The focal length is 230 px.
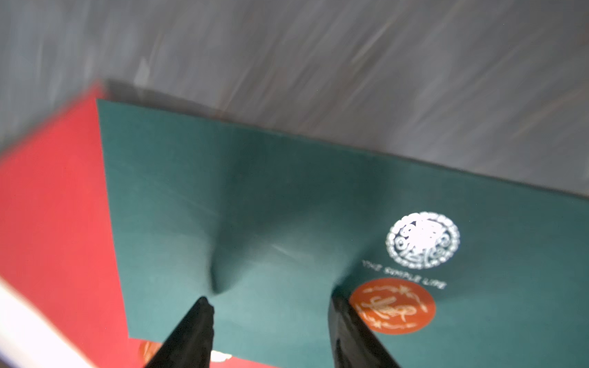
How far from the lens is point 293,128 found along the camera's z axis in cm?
7.0

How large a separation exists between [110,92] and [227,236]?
0.062m

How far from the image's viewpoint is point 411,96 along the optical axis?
63 millimetres

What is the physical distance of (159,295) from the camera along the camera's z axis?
11.1cm

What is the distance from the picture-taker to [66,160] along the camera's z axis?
85mm

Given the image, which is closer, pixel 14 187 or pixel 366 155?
pixel 366 155

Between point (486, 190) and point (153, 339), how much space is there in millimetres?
165

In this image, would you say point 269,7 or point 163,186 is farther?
point 163,186

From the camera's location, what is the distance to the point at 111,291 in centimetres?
11.8

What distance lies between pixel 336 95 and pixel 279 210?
0.134 ft

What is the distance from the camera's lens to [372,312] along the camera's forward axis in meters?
0.098

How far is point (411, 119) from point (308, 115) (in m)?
0.028

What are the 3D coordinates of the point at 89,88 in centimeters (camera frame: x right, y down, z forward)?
(-6.9, -3.0, 7.2)

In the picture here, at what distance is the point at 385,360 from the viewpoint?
67 mm

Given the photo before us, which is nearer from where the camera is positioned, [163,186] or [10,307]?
[163,186]

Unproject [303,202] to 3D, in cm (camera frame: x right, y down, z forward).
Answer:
(0.3, 0.6, 8.1)

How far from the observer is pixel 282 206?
83 millimetres

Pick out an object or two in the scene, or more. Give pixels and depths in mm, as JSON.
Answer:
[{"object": "dark green envelope", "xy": [278, 200], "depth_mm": 82}]
